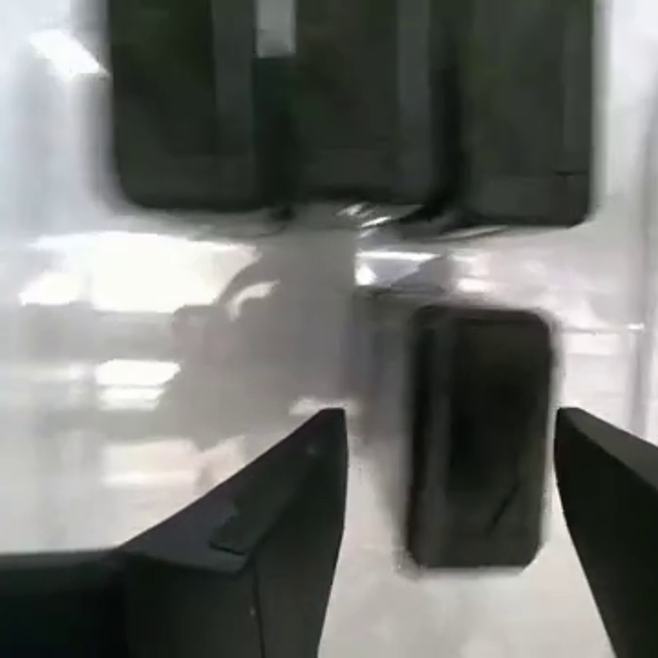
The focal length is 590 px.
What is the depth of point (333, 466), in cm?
8.8
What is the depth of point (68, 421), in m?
0.197
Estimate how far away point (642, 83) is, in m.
0.216
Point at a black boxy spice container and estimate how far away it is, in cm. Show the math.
Pixel: (479, 430)
Opposite edges: (476, 567), (484, 305)
Size in the image = sqrt((484 - 476)^2 + (567 - 305)^2) = 262 px
True size ≈ 5.4 cm
Depth = focal length * true size / size in the image = 590 * 5.4 / 262 = 12.2 cm
